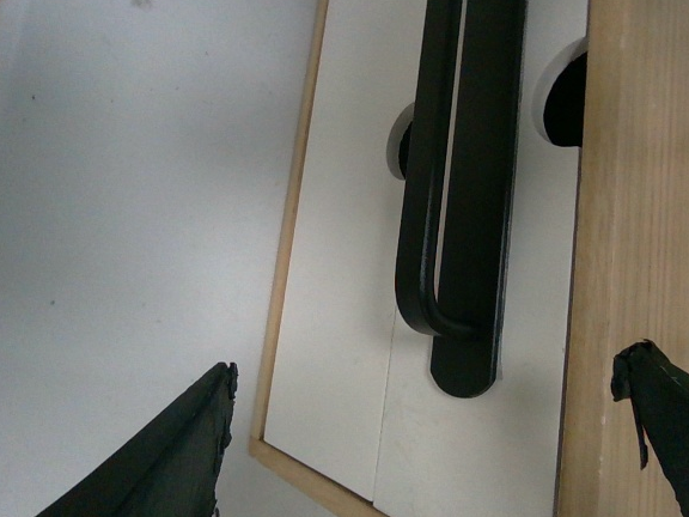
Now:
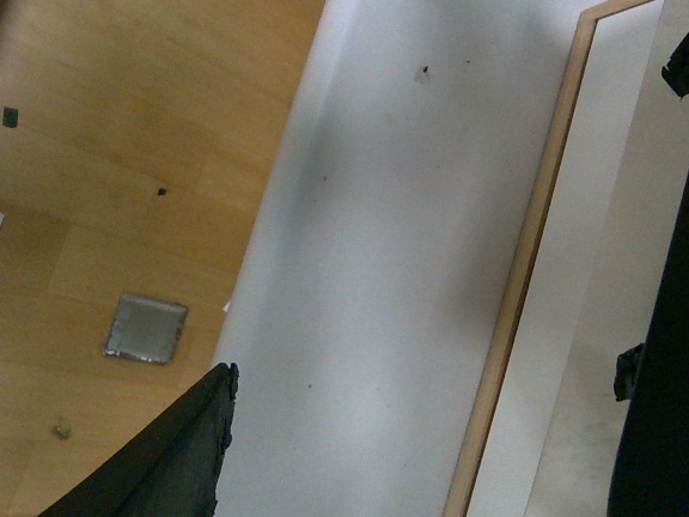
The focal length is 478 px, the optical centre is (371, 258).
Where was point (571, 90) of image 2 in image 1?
[319, 14]
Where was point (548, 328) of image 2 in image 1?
[312, 225]
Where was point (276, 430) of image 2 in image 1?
[16, 353]
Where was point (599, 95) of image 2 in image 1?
[336, 11]
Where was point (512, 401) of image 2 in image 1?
[292, 302]
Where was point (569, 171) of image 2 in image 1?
[321, 84]
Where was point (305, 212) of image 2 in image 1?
[14, 131]
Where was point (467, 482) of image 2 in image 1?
[264, 391]
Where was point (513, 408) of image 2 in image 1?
[292, 308]
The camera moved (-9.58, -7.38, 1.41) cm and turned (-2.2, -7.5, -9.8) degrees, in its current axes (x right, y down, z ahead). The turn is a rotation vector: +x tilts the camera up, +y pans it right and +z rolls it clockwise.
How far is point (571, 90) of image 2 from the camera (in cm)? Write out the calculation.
Same point in image 1: (319, 14)
Lens distortion: small
Without the rotation = (319, 14) rotated by (2.2, 7.5, 9.8) degrees = (426, -10)
Disparity in x = 426 − 571 = -145 px
Pixels from centre = 426 − 371 = 55 px
Depth = (focal length × move right − pixels from centre × move ahead) ÷ disparity = (478 × (-9.58) − 55 × 1.41) ÷ (-145) = (-4579.24 − 77.55) ÷ (-145) = -4656.79 ÷ (-145) = 32.1 cm
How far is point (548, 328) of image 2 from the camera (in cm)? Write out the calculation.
Same point in image 1: (312, 225)
Lens distortion: small
Without the rotation = (312, 225) rotated by (2.2, 7.5, 9.8) degrees = (382, 203)
Disparity in x = 382 − 548 = -166 px
Pixels from centre = 382 − 371 = 11 px
Depth = (focal length × move right − pixels from centre × move ahead) ÷ disparity = (478 × (-9.58) − 11 × 1.41) ÷ (-166) = (-4579.24 − 15.51) ÷ (-166) = -4594.75 ÷ (-166) = 27.7 cm
